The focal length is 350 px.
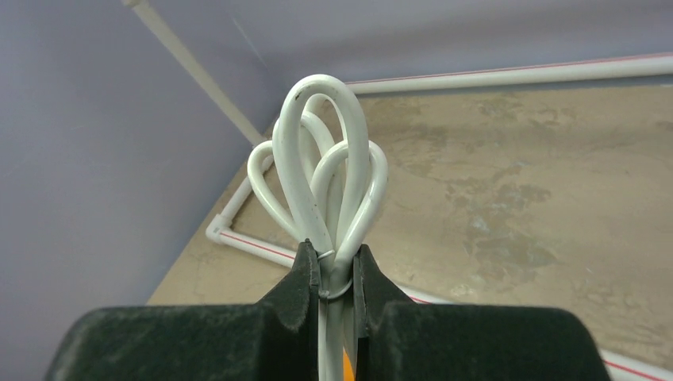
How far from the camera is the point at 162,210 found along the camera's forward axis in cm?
67.5

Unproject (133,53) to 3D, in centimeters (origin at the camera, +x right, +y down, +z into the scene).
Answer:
(-36.9, -25.0, 60.1)

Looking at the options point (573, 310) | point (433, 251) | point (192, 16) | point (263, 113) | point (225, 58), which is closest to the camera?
point (573, 310)

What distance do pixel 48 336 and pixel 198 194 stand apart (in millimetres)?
340

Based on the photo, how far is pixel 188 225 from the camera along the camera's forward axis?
719 millimetres

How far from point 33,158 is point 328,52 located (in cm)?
53.2

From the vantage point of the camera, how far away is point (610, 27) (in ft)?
1.426

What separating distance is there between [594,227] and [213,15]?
0.755 m

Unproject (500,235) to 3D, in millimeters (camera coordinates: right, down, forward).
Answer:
(187, 48, 408)

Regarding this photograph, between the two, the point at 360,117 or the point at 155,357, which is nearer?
the point at 155,357

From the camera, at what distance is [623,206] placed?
1.194ft

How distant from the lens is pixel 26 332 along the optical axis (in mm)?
538

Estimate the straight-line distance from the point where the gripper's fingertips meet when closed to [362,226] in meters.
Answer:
0.029

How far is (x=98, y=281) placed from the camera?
603 millimetres

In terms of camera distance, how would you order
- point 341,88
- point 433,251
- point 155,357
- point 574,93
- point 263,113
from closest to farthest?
point 155,357, point 341,88, point 433,251, point 574,93, point 263,113

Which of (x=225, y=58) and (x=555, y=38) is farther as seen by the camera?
(x=225, y=58)

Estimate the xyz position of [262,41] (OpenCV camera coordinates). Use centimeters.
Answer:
(-18.0, -34.3, 76.5)

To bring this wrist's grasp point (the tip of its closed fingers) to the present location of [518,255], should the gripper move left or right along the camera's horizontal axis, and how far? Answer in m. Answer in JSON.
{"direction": "right", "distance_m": 0.200}

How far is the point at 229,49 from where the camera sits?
742 mm

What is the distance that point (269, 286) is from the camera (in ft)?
1.729

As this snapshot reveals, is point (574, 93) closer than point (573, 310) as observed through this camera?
No

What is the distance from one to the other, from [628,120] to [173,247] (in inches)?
30.61

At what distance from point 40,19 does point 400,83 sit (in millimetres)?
573

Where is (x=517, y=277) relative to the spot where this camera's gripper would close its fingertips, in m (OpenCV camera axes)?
(0.192, 0.063, 0.224)

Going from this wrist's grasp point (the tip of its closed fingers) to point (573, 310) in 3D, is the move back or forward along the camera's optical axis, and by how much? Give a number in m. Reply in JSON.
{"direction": "forward", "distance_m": 0.182}

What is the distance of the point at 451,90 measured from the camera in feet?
1.953

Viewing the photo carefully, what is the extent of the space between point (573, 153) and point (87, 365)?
0.507m
